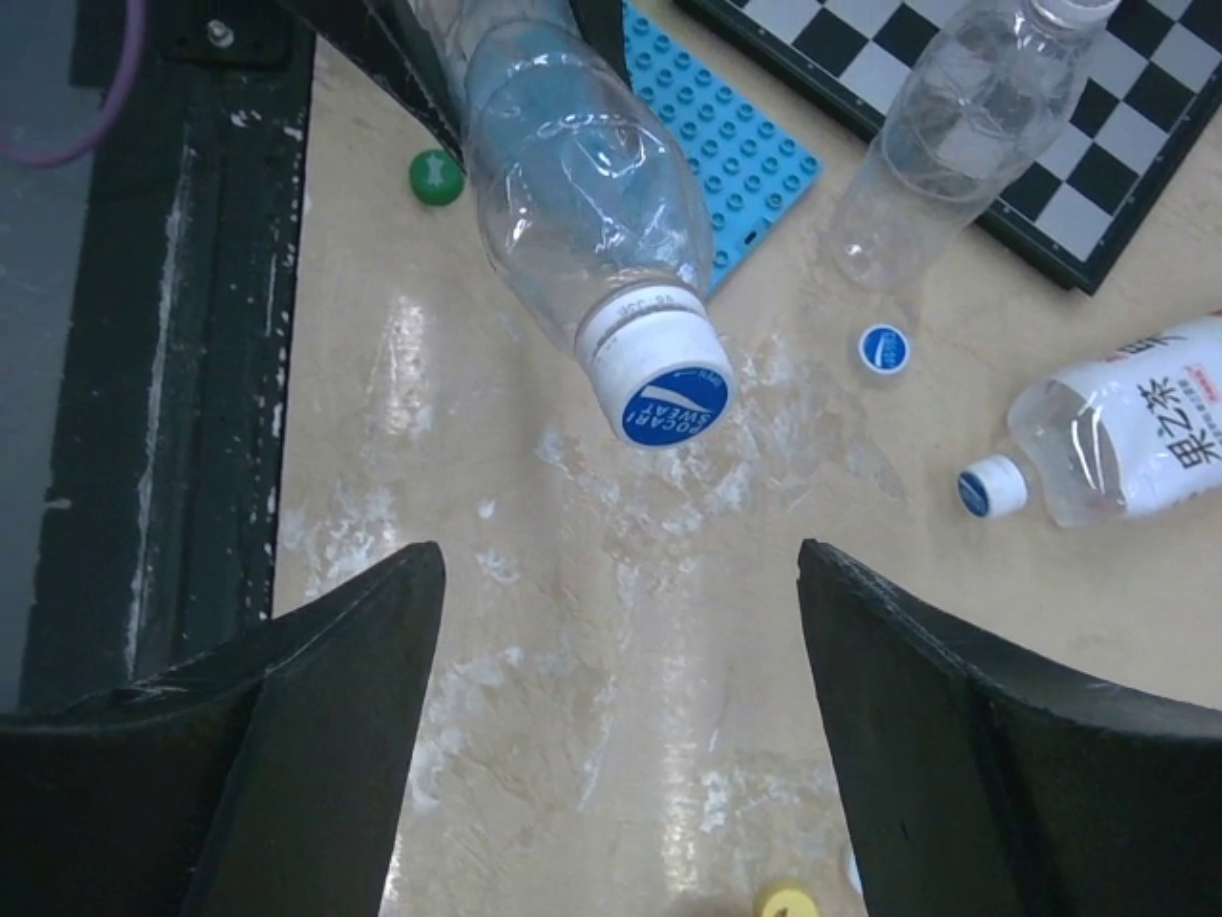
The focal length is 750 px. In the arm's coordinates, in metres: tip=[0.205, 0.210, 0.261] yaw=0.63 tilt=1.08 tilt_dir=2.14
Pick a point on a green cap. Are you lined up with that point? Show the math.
Green cap: at (434, 176)
Where the gripper would land if lowered straight down: (574, 597)
Gap right in the picture ≈ -0.081 m
Gap up in the picture ≈ 0.228 m
Picture right, in the arm's axes = (cos(yaw), sin(yaw)) = (cos(0.63), sin(0.63)) = (0.808, 0.589)
Picture up, in the arm's axes = (-sin(yaw), cos(yaw)) = (-0.589, 0.808)
Move = gap right × picture right + gap up × picture up = -0.081 × (0.808, 0.589) + 0.228 × (-0.589, 0.808) = (-0.200, 0.137) m
New position = tip + move = (0.205, 0.210) + (-0.200, 0.137) = (0.005, 0.347) m
Length of the move = √((-0.200)² + 0.137²) = 0.242 m
Lined up (within 0.02 m)? 0.242 ≥ 0.02, so no
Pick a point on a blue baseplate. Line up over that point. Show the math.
Blue baseplate: at (753, 170)
Where the gripper would land if lowered straight down: (574, 597)
Gap right in the picture ≈ 0.097 m
Gap up in the picture ≈ 0.236 m
Picture right, in the arm's axes = (cos(yaw), sin(yaw)) = (cos(0.63), sin(0.63)) = (0.808, 0.589)
Picture up, in the arm's axes = (-sin(yaw), cos(yaw)) = (-0.589, 0.808)
Move = gap right × picture right + gap up × picture up = 0.097 × (0.808, 0.589) + 0.236 × (-0.589, 0.808) = (-0.061, 0.248) m
New position = tip + move = (0.205, 0.210) + (-0.061, 0.248) = (0.144, 0.458) m
Length of the move = √((-0.061)² + 0.248²) = 0.255 m
Lined up before the move (within 0.02 m)? 0.255 ≥ 0.02, so no
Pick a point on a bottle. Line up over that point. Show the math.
Bottle: at (1117, 438)
Where the gripper would land if lowered straight down: (574, 597)
Gap right in the picture ≈ 0.256 m
Gap up in the picture ≈ 0.073 m
Picture right, in the arm's axes = (cos(yaw), sin(yaw)) = (cos(0.63), sin(0.63)) = (0.808, 0.589)
Picture up, in the arm's axes = (-sin(yaw), cos(yaw)) = (-0.589, 0.808)
Move = gap right × picture right + gap up × picture up = 0.256 × (0.808, 0.589) + 0.073 × (-0.589, 0.808) = (0.164, 0.210) m
New position = tip + move = (0.205, 0.210) + (0.164, 0.210) = (0.369, 0.420) m
Length of the move = √(0.164² + 0.210²) = 0.266 m
Lined up before the move (within 0.02 m)? 0.266 ≥ 0.02, so no
